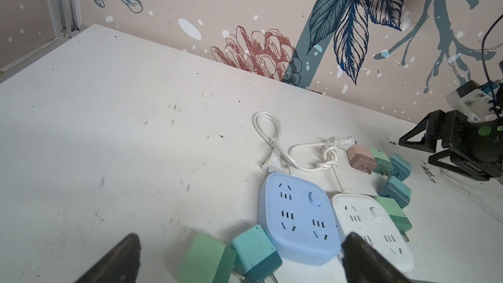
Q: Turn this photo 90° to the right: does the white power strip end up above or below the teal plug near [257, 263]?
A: Below.
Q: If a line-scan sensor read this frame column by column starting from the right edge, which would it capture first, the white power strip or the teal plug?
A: The white power strip.
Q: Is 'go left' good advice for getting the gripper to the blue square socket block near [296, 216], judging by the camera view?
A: No.
